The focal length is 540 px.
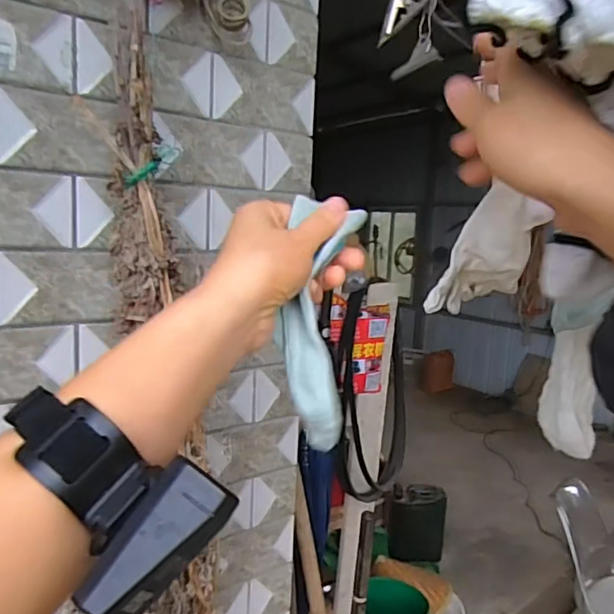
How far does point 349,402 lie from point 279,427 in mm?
340

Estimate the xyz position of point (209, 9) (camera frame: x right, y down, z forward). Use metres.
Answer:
(-0.146, -0.446, 0.806)

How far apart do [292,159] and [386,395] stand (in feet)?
2.503

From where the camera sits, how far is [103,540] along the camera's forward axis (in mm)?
233

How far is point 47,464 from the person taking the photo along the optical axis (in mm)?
227

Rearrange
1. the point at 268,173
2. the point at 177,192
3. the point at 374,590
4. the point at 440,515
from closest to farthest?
the point at 177,192 → the point at 268,173 → the point at 374,590 → the point at 440,515

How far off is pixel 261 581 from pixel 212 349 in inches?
36.44

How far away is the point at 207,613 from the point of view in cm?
77.2

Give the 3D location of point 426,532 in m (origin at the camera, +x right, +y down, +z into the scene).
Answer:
(0.582, 1.096, 2.616)

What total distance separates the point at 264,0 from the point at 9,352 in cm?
66.0

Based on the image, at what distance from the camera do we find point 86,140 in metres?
0.744

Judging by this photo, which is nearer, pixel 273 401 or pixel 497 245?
pixel 497 245

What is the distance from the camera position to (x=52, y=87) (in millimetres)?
711

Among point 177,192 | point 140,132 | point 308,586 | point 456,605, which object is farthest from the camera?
point 456,605

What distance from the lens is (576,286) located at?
0.310m

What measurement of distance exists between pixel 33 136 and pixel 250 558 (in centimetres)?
80.6

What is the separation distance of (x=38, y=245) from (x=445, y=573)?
8.119ft

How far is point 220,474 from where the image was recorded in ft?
3.124

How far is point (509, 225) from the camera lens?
0.384 m

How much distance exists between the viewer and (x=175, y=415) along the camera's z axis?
26.4 cm

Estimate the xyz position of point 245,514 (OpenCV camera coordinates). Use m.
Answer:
(-0.113, 0.383, 0.999)

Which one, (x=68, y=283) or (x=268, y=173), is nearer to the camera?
(x=68, y=283)
